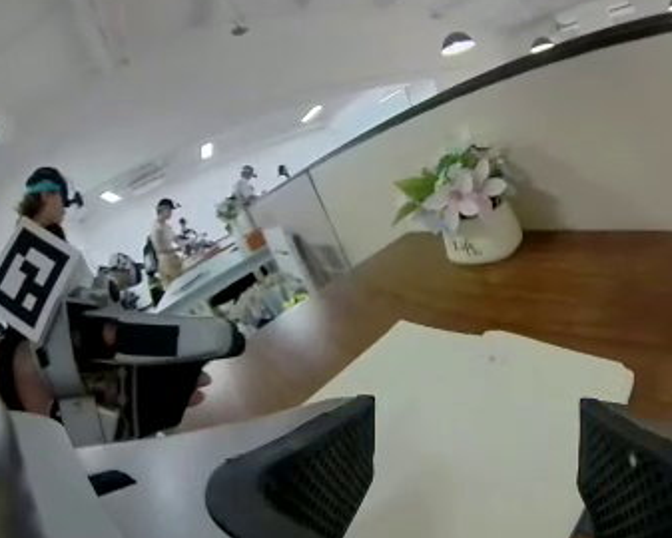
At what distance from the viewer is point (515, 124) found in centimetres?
36.0

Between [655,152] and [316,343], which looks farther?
[316,343]

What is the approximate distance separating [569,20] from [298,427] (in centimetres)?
650.6

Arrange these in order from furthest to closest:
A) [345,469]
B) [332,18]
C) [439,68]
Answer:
[439,68] > [332,18] > [345,469]

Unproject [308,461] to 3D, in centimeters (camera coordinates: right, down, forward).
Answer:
(-1.0, 4.6, 7.1)

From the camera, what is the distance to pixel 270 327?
2.003ft

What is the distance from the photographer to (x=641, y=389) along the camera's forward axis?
12.6cm

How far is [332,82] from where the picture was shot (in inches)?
163.63

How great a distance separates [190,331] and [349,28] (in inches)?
201.88

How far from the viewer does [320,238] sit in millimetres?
1403

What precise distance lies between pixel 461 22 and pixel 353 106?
2.42 m

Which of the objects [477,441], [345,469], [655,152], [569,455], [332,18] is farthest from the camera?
[332,18]

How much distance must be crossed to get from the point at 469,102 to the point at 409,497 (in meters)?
0.52

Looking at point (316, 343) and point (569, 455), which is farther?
point (316, 343)

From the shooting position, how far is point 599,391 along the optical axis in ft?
0.46

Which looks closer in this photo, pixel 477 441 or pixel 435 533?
pixel 435 533

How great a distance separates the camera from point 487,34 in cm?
398.0

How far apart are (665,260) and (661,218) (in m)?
0.08

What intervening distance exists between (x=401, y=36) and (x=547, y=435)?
5.58 meters

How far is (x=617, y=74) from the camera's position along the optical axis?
0.20 m

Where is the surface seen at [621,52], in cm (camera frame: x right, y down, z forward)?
(29.0, -25.5, 18.4)

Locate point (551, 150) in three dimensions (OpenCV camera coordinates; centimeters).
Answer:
(28.9, -17.3, 32.8)

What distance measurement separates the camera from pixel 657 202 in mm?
221
